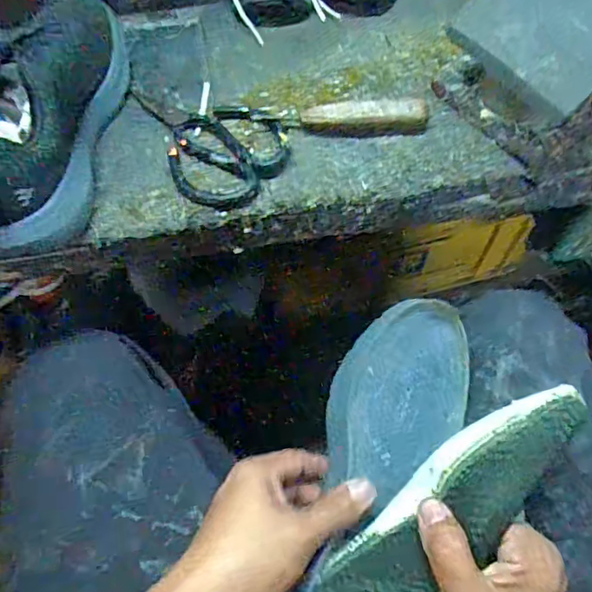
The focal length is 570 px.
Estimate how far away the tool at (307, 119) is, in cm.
48.7
